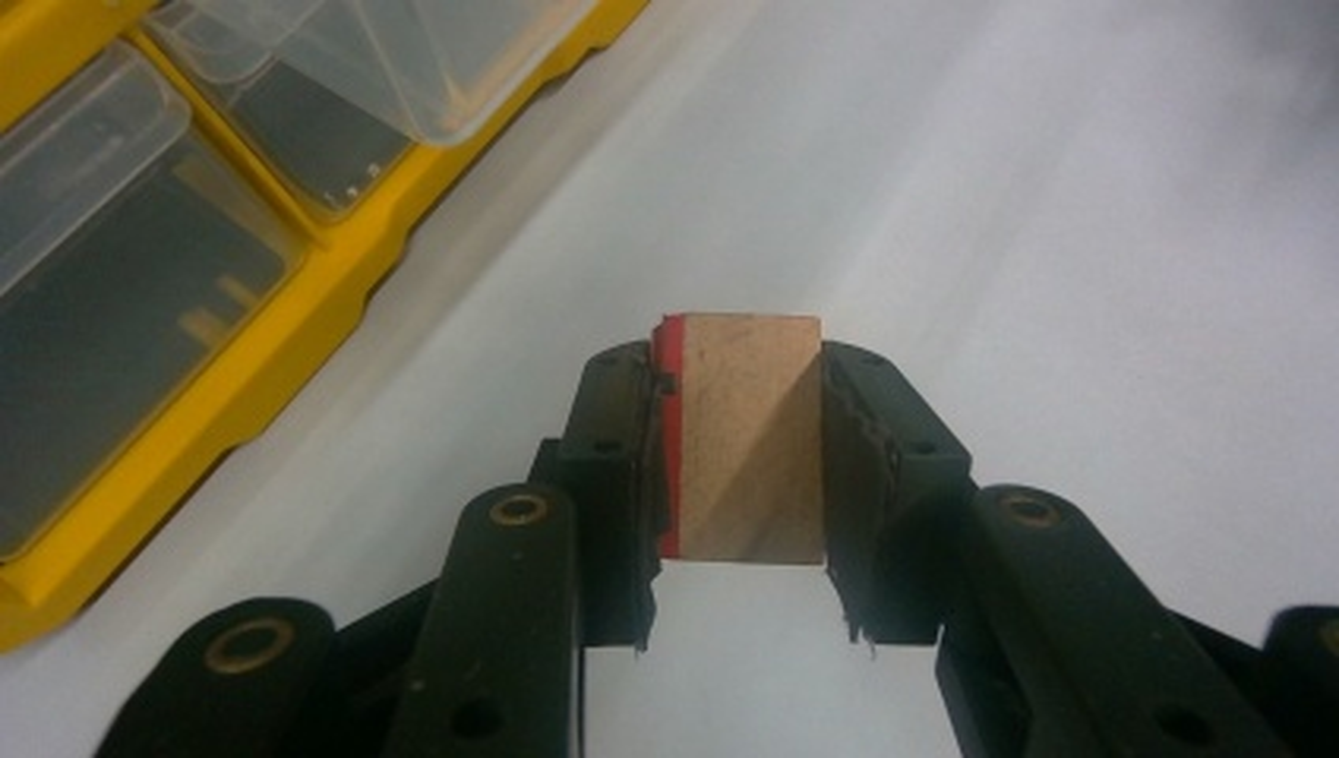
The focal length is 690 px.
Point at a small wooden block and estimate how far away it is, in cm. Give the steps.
Pixel: (750, 383)
Edge pixels: (748, 317), (748, 560)
Span in pixels = 560 - 317 = 243 px
Actual span ≈ 3.1 cm
Distance = focal length · actual span / span in pixels = 690 · 3.1 / 243 = 8.8 cm
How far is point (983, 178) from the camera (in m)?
0.247
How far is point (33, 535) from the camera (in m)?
0.178
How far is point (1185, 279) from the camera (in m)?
0.232
